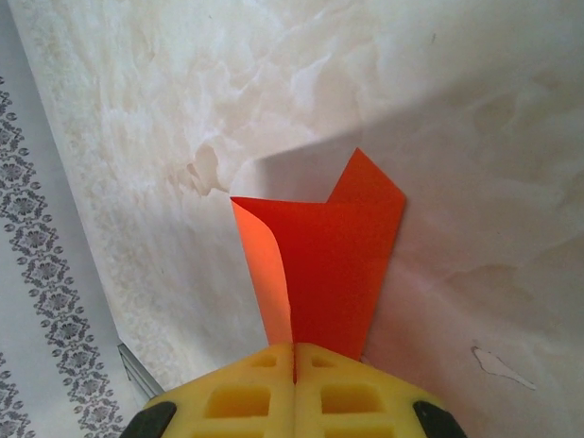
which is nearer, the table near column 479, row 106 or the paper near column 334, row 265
table

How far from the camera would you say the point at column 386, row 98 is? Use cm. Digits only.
10.4

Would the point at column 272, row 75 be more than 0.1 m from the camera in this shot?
Yes

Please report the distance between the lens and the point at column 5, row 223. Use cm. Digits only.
61.3

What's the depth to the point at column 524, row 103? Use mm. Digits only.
78

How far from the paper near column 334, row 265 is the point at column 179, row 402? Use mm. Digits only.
63

